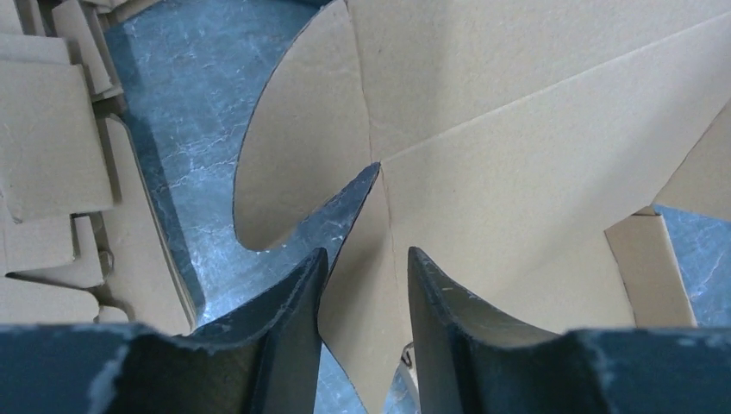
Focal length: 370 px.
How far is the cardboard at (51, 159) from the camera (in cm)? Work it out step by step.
Physical size ≈ 8.5 cm
Endpoints: (39, 64), (59, 215)
Size in the image = √((59 − 39)² + (215 − 64)²) = 152 px
Distance = focal length × physical size / size in the image = 370 × 8.5 / 152 = 20.7 cm
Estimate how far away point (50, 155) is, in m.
0.210
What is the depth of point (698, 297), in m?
0.435
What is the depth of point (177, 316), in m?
0.256
